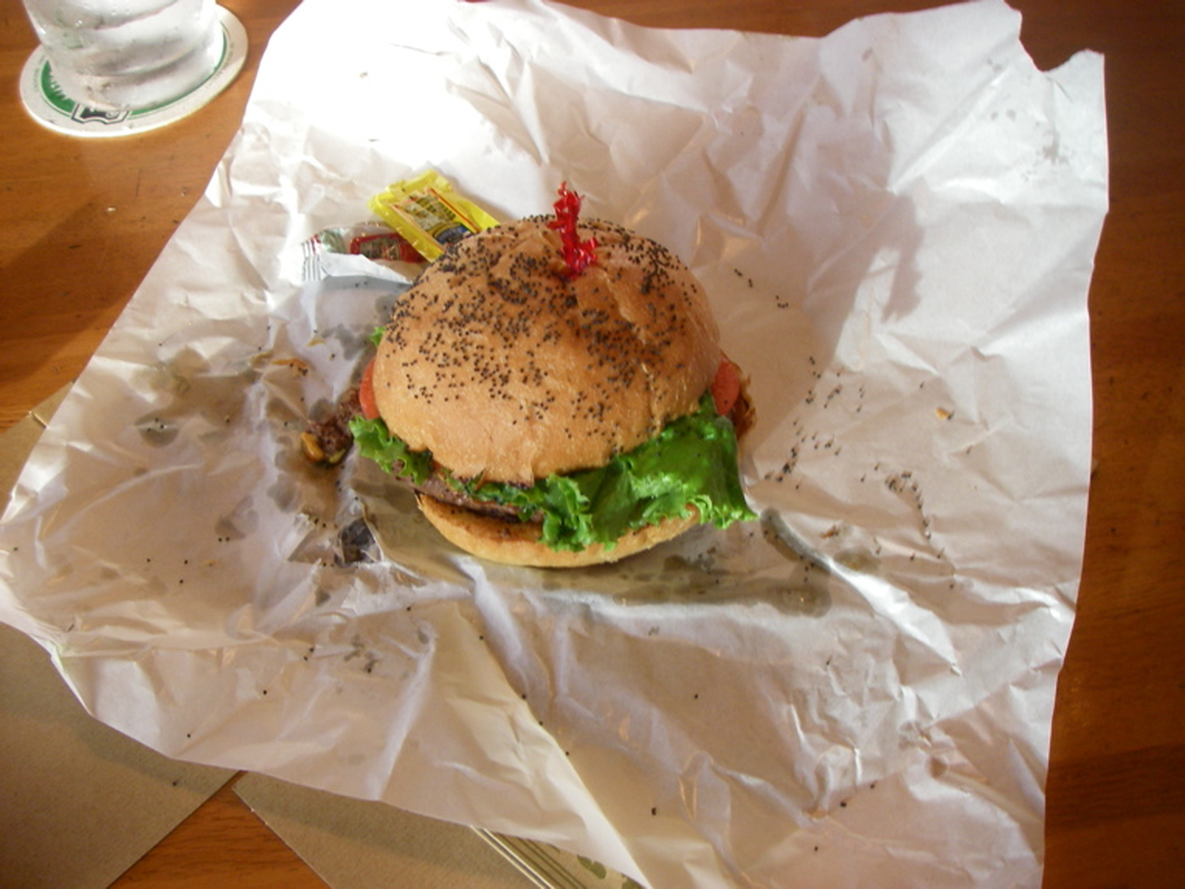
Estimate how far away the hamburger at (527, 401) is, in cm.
41.4
